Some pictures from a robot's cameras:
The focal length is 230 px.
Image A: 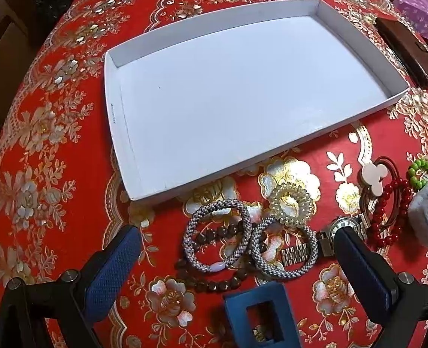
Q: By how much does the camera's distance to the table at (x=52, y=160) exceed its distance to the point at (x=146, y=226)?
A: 34 mm
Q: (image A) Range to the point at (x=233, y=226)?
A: 191 mm
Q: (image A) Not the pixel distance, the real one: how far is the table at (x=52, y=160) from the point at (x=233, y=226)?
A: 231 mm
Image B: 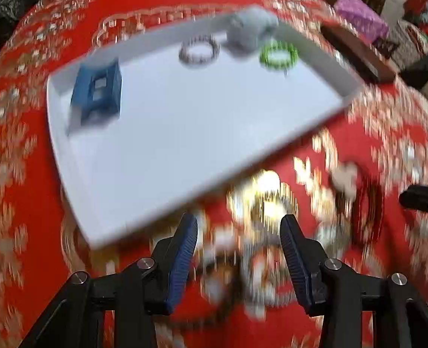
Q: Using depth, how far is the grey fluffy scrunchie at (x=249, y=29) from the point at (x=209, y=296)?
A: 295 mm
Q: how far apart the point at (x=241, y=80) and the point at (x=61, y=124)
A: 211 mm
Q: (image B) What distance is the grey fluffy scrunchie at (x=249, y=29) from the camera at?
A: 251 mm
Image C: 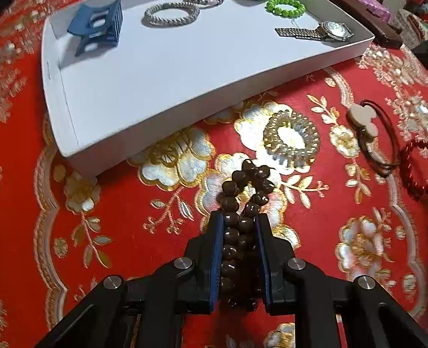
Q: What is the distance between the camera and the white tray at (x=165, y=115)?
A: 123 mm
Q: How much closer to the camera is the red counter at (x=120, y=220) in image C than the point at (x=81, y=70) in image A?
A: 159 mm
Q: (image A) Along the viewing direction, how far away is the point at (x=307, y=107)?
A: 228 mm
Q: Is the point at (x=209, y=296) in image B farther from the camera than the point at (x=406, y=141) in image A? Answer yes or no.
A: no
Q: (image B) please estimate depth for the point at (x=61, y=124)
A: 205 mm
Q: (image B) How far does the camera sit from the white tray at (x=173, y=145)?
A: 210 mm
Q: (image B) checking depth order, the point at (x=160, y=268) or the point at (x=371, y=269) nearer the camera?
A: the point at (x=160, y=268)
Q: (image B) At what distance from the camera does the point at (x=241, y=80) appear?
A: 256 mm
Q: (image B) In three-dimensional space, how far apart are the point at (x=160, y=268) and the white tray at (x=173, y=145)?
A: 144 mm
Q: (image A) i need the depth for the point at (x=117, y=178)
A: 222 mm
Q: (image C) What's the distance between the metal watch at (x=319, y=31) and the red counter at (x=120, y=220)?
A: 283 mm
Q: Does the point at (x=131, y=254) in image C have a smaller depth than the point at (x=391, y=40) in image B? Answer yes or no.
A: yes
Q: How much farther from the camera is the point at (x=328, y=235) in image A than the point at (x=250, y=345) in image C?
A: 72 mm
